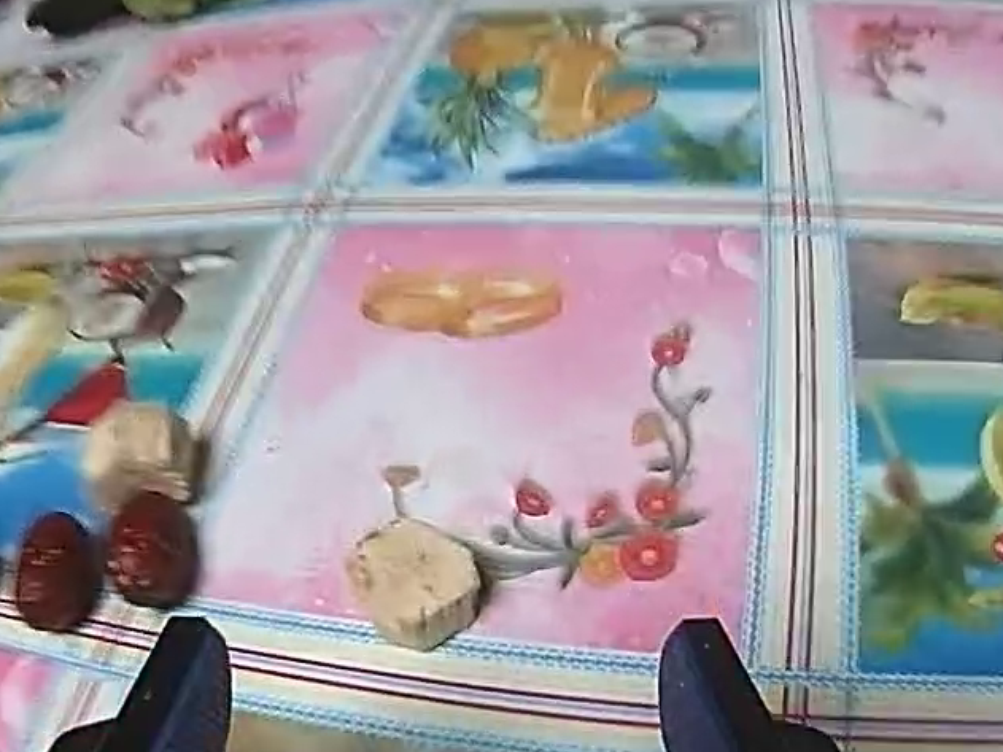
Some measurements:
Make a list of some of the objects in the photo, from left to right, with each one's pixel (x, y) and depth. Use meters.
beige round slice: [134, 447]; 0.213 m
beige round slice: [417, 584]; 0.184 m

